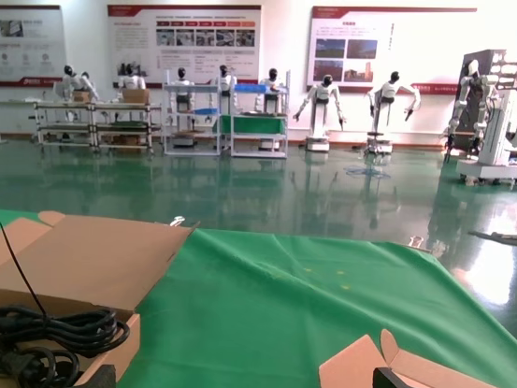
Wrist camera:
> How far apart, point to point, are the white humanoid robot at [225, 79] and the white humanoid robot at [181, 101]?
About 73.0 cm.
